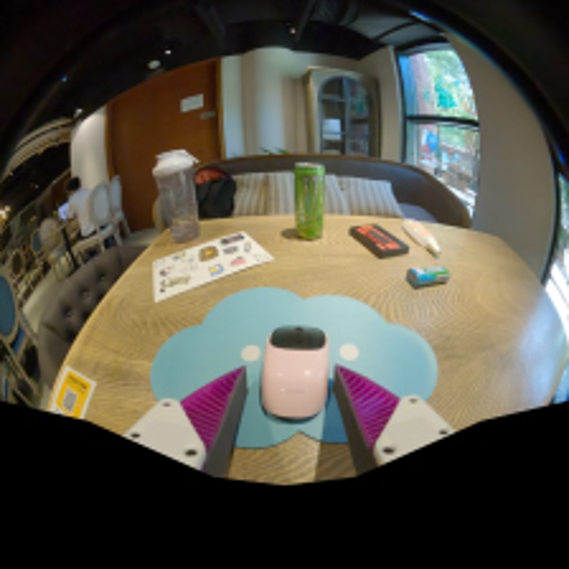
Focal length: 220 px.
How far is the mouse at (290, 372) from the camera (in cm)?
17.5
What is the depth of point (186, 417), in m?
0.084
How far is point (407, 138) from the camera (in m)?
1.667
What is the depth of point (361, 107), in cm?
189.9
